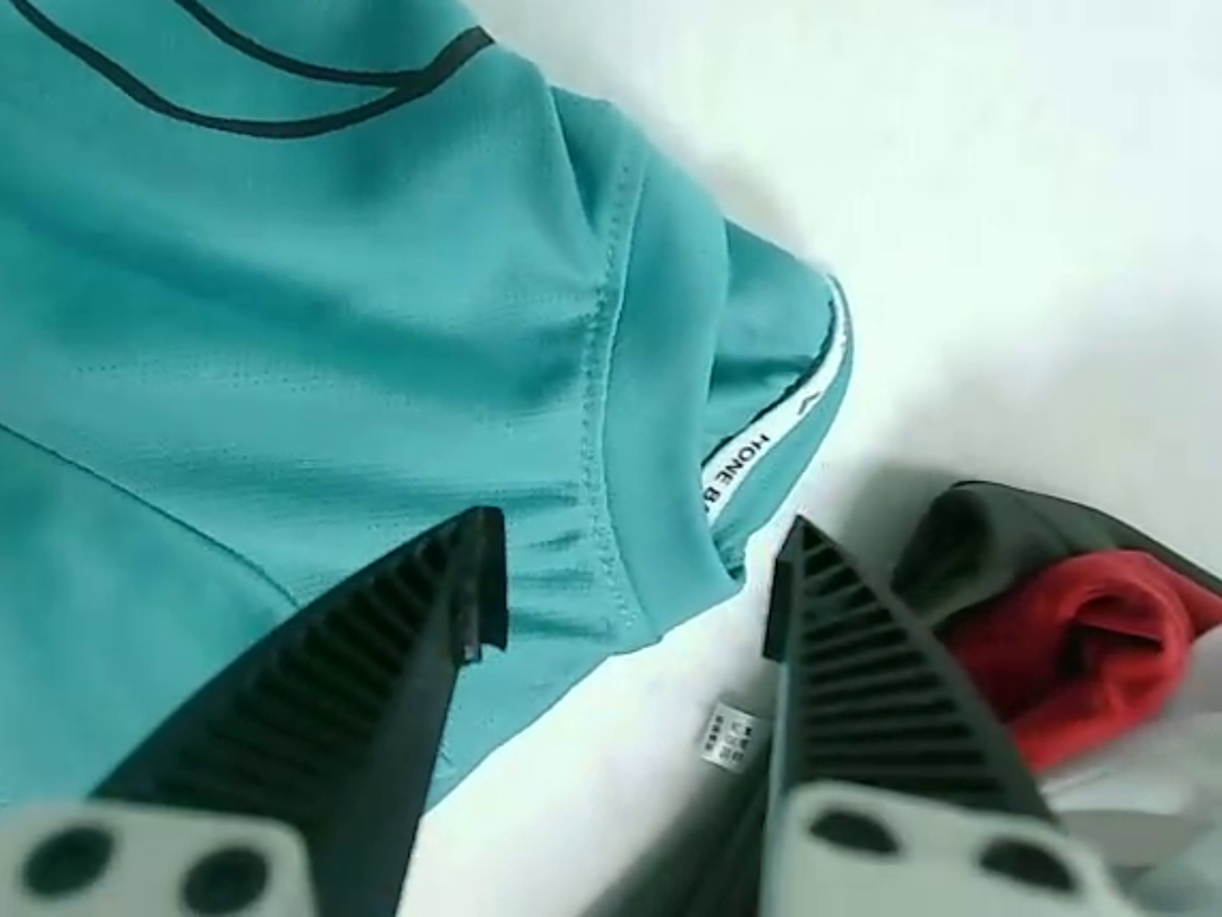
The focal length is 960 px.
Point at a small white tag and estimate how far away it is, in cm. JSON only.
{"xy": [725, 744], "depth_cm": 21.0}
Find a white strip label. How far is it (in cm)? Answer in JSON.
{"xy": [744, 452], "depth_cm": 19.1}
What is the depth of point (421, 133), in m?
0.17
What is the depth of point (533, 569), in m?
0.19
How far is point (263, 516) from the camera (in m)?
0.18
